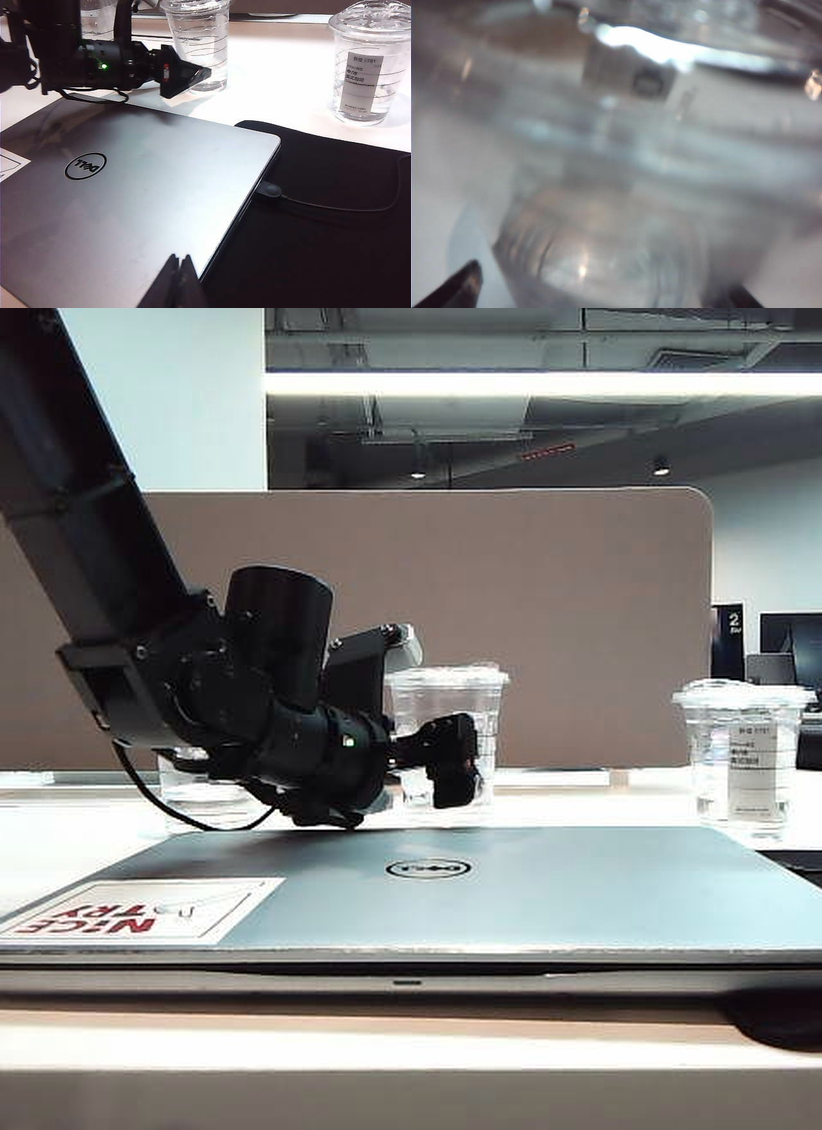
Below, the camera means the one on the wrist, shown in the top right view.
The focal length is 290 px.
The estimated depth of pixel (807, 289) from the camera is 15 centimetres.
